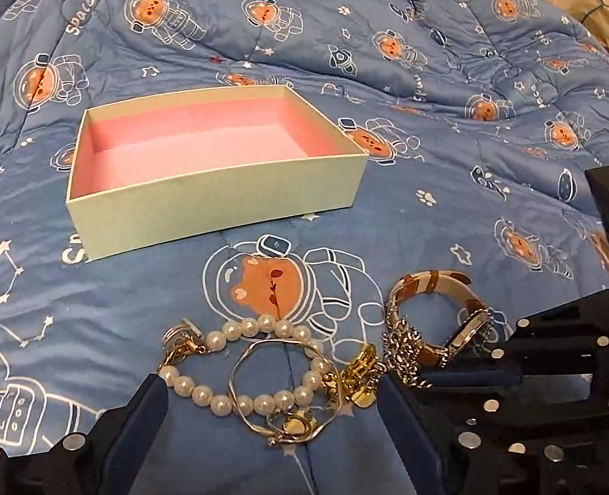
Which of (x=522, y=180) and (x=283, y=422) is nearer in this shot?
(x=283, y=422)

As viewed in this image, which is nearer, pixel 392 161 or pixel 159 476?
pixel 159 476

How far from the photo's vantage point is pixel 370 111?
15.05 inches

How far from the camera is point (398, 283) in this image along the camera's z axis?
19.0cm

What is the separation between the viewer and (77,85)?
0.307 meters

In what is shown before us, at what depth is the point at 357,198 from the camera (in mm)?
264

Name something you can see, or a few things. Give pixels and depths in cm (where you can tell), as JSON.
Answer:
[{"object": "pearl bracelet", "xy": [243, 371]}, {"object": "blue quilt", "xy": [10, 260], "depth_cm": 15.4}, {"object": "thin wire bangle", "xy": [280, 398]}]

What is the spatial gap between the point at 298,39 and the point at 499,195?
15.24 inches

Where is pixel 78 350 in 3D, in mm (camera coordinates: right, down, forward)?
(-112, 48, 126)

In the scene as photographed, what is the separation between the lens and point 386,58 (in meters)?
0.544

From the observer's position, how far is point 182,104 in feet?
0.893

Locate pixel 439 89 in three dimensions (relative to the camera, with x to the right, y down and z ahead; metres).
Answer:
(0.258, -0.302, 0.526)

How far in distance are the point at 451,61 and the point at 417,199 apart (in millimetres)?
562

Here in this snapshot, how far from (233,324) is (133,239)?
87 millimetres

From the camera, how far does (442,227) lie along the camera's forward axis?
10.19 inches

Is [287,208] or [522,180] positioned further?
[522,180]

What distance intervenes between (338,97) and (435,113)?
25.2 cm

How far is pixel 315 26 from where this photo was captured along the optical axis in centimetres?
47.0
